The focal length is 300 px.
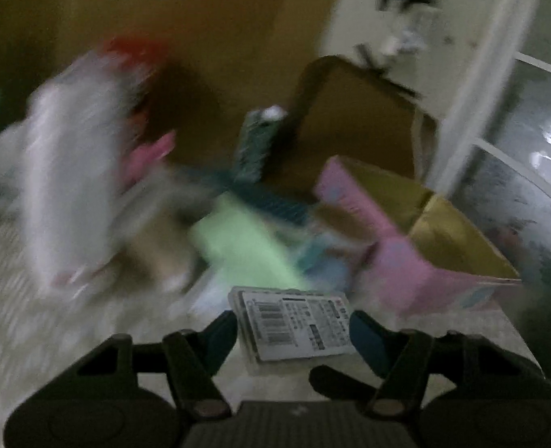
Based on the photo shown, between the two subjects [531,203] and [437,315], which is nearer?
[437,315]

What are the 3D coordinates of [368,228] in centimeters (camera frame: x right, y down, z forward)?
(10.7, 0.5, 33.9)

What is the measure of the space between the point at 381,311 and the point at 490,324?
22.3 cm

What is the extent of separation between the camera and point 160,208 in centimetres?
24.3

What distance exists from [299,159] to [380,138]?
0.564ft

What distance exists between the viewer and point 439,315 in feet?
1.069

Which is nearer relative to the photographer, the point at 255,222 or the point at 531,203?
the point at 255,222

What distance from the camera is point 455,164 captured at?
627 millimetres

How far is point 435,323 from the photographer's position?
0.309m

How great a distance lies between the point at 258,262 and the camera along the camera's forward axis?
0.243m

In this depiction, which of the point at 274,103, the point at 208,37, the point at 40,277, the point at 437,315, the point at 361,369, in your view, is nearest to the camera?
the point at 40,277

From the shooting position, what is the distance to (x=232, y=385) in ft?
0.596

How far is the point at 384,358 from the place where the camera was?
99 millimetres

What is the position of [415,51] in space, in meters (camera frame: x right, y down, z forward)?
(0.246, -0.323, 0.447)

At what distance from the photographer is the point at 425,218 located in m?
0.602

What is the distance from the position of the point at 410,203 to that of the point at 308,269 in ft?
1.402

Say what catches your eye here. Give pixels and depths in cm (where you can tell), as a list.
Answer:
- light green cloth (247,248): 25.1 cm
- carton (257,147): 47.1 cm
- tall white bagged roll (69,187): 15.1 cm
- barcode label (295,323)

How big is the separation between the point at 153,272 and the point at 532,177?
0.682m
